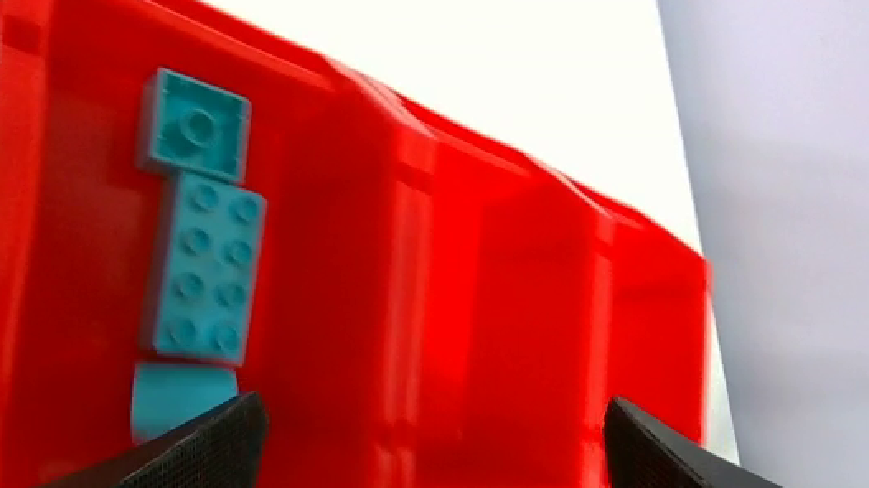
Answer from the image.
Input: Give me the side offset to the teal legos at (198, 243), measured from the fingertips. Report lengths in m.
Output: 0.086 meters to the left.
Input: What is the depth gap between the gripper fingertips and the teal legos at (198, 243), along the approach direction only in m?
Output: 0.084 meters.
